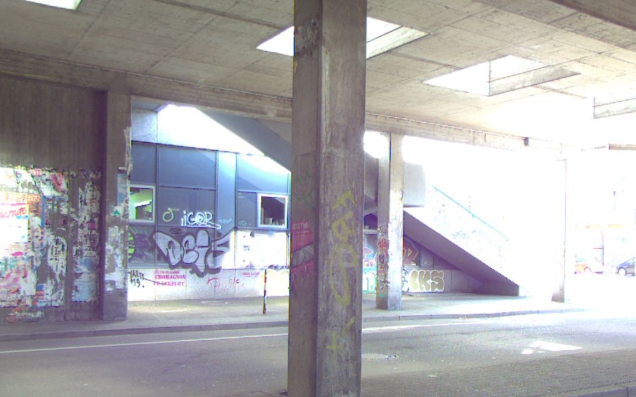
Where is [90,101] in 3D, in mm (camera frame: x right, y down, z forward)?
(-4539, -1853, 12420)

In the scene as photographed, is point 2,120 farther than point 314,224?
Yes

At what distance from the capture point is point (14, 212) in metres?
11.5

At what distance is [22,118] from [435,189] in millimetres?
14078

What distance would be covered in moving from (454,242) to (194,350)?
12638 millimetres

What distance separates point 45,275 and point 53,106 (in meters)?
3.15

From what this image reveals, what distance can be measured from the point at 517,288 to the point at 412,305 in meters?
7.00

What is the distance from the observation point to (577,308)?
1682cm

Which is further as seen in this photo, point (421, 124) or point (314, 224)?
point (421, 124)

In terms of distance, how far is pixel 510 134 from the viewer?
18.6m

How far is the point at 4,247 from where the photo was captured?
1141cm

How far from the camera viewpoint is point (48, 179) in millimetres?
11913

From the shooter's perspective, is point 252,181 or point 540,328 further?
point 252,181

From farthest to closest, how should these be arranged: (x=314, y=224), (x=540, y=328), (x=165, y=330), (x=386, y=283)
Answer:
(x=386, y=283), (x=540, y=328), (x=165, y=330), (x=314, y=224)

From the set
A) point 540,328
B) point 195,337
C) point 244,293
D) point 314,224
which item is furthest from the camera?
point 244,293

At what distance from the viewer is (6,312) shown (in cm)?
1138

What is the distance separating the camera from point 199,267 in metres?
17.0

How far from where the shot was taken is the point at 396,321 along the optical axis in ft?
41.7

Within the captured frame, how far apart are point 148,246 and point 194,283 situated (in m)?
1.64

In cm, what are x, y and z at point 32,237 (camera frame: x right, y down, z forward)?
(-545, 71, 1168)

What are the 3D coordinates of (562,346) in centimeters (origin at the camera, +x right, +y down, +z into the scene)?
(375, 219, 928)

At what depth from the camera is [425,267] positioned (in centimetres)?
2130

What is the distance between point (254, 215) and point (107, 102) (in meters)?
6.52
